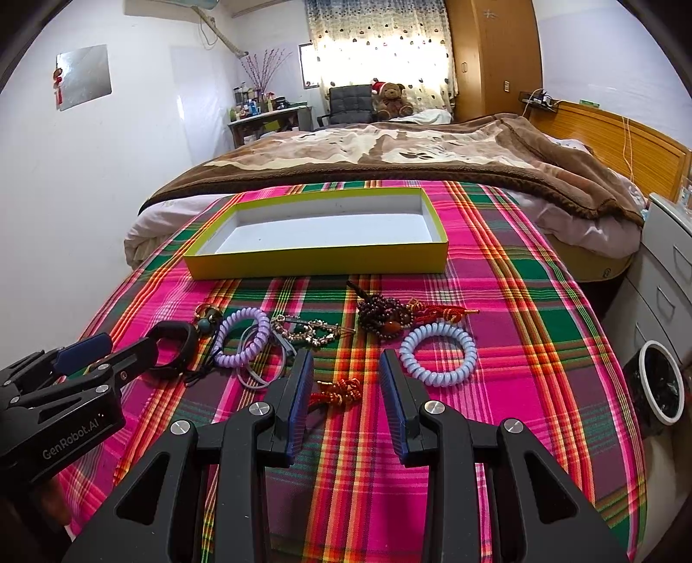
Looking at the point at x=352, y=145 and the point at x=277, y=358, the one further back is the point at x=352, y=145.
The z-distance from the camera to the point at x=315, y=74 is 202.0 cm.
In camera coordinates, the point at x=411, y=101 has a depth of 203.4 cm.
